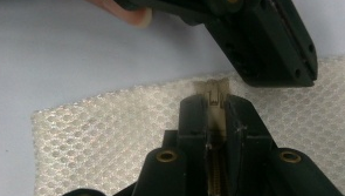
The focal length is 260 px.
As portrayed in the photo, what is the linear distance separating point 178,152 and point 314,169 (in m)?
0.03

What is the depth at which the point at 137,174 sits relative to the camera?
112 millimetres

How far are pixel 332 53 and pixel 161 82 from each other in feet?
0.28

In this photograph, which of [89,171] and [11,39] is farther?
[11,39]

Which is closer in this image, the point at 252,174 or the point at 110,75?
the point at 252,174

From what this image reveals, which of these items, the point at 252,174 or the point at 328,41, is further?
the point at 328,41

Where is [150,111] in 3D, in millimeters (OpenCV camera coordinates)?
(-10, 6, 118)

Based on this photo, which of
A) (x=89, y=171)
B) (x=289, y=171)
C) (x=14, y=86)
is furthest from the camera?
(x=14, y=86)

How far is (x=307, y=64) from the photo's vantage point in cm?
8.8

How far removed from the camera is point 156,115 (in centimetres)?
11.7

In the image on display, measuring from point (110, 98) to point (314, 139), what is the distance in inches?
3.69

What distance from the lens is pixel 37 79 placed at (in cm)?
13.5

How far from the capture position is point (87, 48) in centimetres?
13.8

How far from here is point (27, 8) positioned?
151 mm

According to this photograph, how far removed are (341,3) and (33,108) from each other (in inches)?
6.56

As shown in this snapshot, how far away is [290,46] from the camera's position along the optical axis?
8.2cm

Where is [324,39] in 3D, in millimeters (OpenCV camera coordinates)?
(76, -29, 124)

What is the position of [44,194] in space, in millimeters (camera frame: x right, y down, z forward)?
(-56, 42, 113)

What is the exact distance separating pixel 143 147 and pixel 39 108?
0.190ft

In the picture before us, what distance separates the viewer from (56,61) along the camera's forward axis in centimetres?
13.7

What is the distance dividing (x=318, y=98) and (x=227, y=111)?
0.05 metres

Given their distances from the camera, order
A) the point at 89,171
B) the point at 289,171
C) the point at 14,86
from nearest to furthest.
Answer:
1. the point at 289,171
2. the point at 89,171
3. the point at 14,86

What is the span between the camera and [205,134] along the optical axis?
0.07 metres
